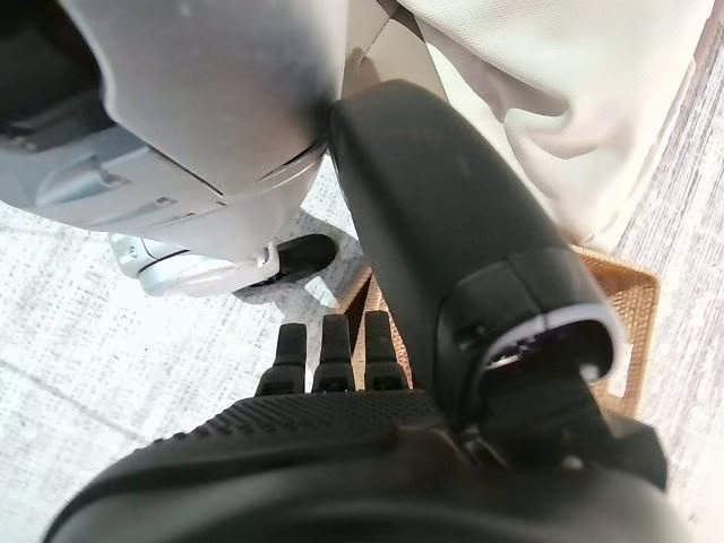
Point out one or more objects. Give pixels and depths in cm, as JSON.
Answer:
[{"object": "woven basket", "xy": [634, 307], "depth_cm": 65.5}]

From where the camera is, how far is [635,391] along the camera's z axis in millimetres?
621

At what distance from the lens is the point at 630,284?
62.0 centimetres

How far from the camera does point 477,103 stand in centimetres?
53.0

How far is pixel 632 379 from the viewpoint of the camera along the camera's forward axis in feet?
2.074

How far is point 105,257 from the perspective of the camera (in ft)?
2.783

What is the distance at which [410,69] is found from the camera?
0.548 meters
